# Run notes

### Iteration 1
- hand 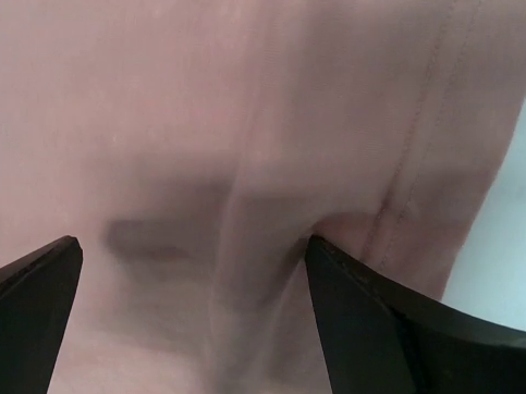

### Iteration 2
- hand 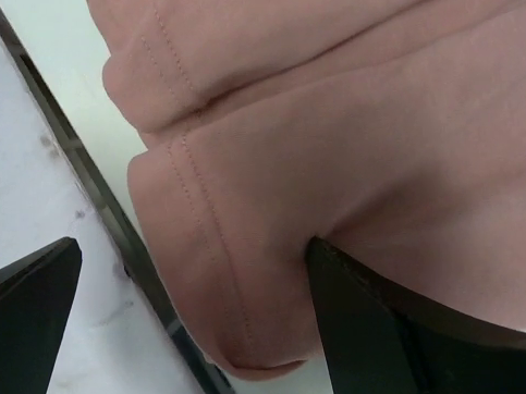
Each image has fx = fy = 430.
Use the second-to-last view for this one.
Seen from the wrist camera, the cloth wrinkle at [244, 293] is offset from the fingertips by 1.8 cm to the right.
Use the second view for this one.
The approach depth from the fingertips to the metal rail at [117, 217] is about 3.2 cm.
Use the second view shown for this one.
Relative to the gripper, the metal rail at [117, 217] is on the left.
